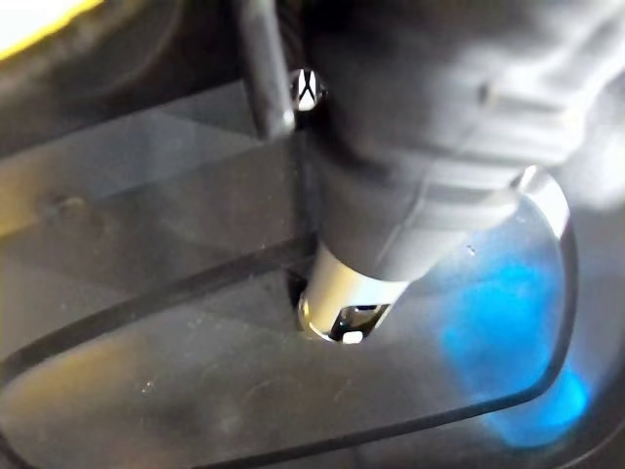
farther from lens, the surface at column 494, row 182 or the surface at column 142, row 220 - The surface at column 142, row 220.
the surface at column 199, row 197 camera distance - 132 millimetres.
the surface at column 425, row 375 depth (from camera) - 180 millimetres.
